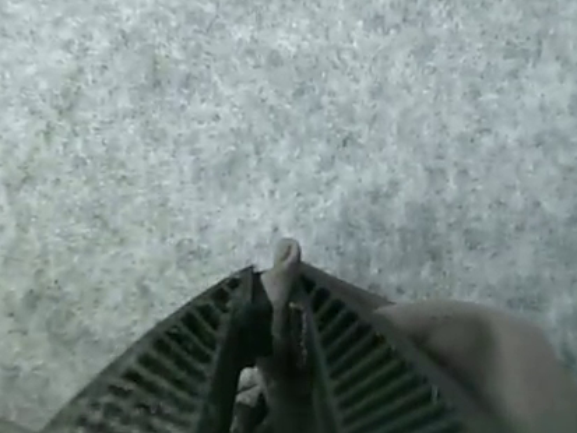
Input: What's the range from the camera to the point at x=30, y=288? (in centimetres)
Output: 15.5 cm.
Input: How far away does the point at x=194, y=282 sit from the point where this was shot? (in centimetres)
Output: 14.6 cm.
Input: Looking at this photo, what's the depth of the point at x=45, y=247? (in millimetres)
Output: 155 mm.
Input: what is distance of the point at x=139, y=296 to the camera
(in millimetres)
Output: 149 mm.
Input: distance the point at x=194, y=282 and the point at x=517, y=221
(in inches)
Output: 2.9 in.
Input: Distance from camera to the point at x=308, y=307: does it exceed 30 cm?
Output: No.
